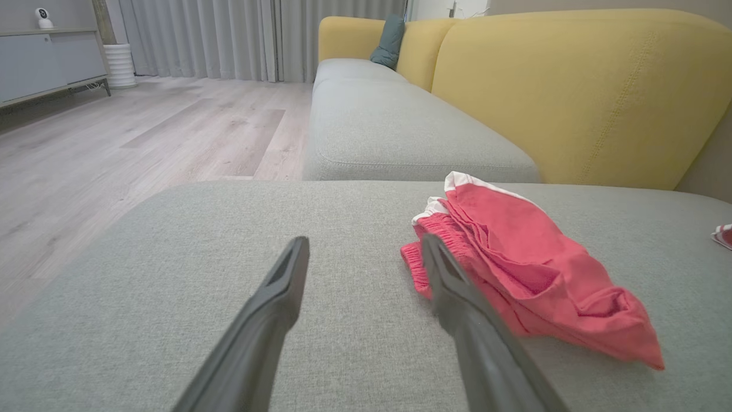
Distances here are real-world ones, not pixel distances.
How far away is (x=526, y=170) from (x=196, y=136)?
1.690 metres

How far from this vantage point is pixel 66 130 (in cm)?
158.0

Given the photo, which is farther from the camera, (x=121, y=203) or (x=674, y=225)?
(x=121, y=203)

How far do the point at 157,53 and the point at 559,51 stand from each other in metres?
3.946

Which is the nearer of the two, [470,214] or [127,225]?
[470,214]

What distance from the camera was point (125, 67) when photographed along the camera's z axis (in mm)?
2534

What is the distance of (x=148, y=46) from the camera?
3.106 metres

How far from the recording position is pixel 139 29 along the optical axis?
118.85 inches

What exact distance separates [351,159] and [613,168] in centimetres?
57.4

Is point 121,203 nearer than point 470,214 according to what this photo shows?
No

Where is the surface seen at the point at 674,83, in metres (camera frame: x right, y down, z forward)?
(0.594, -0.237, 0.532)

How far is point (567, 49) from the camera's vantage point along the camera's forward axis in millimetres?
683

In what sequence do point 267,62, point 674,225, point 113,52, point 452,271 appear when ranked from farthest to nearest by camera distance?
point 267,62, point 113,52, point 674,225, point 452,271

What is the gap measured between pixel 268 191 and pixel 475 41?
43.33 inches

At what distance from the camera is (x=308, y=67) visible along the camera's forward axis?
135.87 inches

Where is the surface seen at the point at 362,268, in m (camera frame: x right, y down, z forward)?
(-0.004, 0.059, 0.265)

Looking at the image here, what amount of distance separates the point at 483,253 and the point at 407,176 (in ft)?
1.392

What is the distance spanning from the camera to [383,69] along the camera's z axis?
6.767ft

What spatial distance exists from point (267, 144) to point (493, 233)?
1551 millimetres

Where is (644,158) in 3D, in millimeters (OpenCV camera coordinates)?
(607, -103, 611)

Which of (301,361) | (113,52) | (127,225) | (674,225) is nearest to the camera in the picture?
(301,361)

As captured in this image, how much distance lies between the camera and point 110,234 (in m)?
0.311

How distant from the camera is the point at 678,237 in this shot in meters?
0.349
